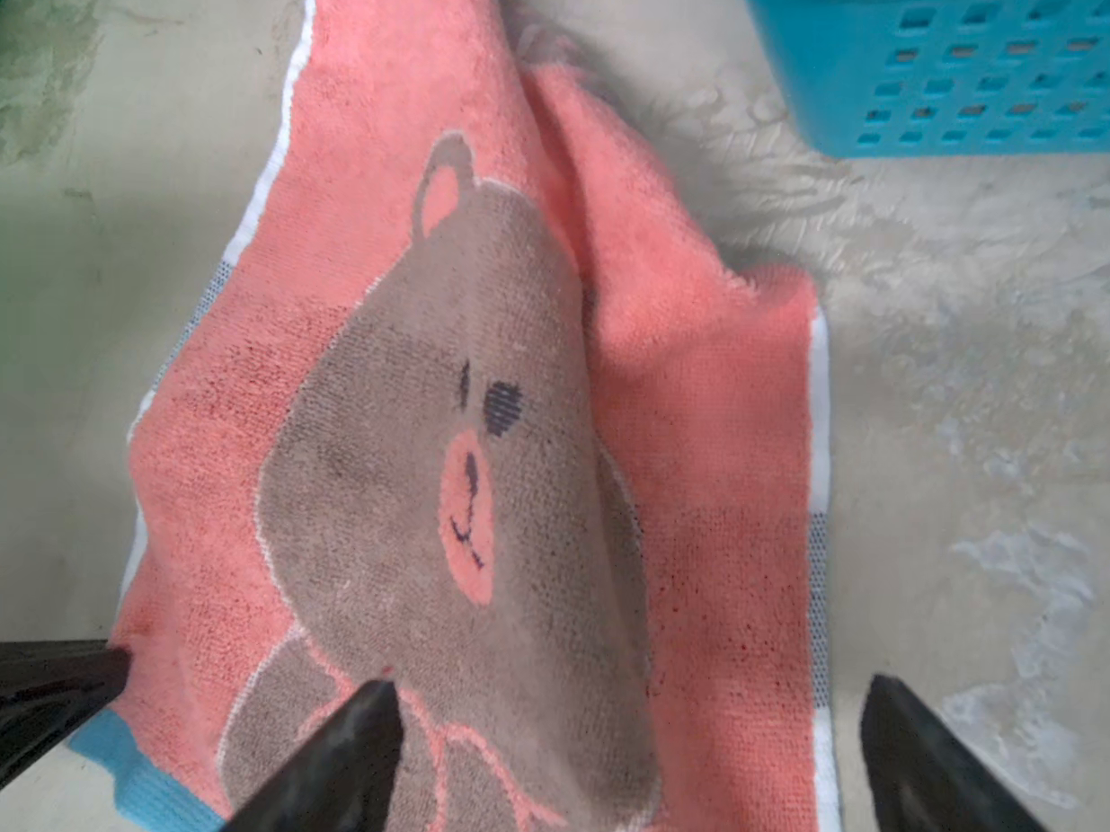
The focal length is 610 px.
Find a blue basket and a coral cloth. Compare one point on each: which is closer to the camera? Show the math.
Blue basket: pixel (901, 9), depth ≈ 10.7 cm
Coral cloth: pixel (481, 428), depth ≈ 15.4 cm
Compare the depths: 10.7 < 15.4
Answer: blue basket
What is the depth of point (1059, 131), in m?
0.153
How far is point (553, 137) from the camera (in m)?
0.186
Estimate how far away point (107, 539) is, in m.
0.211
